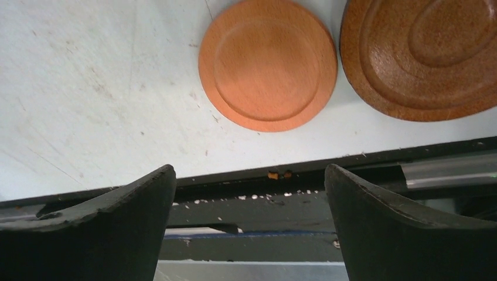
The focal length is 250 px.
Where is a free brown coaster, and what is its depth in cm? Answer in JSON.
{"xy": [268, 55], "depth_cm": 15.7}
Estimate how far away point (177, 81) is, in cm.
18.7
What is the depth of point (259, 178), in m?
0.238
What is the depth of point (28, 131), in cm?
25.8
